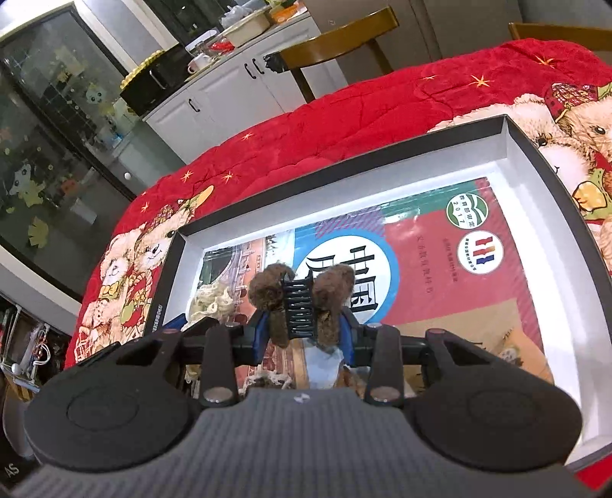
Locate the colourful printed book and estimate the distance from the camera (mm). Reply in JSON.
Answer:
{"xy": [440, 268], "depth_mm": 159}

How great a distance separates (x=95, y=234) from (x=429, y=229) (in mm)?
1811

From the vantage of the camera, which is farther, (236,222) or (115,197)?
(115,197)

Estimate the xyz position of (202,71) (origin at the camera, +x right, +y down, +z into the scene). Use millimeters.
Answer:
(-596, -1021, 1405)

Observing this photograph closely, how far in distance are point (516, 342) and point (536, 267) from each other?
0.178ft

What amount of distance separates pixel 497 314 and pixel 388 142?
190 mm

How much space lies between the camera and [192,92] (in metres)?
1.506

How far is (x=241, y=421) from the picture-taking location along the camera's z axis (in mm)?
48

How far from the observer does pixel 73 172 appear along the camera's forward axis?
1.281m

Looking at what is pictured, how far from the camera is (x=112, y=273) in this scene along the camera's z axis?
417 millimetres

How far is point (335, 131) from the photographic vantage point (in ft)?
1.020

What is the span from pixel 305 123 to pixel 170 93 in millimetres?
1653

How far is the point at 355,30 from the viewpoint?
2.224ft

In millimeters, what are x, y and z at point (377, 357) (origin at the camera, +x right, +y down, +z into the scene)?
(21, 32, 74)

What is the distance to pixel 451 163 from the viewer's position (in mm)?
185

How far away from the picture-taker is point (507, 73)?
222 mm

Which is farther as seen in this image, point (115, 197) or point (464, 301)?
point (115, 197)

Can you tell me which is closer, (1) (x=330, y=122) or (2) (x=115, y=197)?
(1) (x=330, y=122)
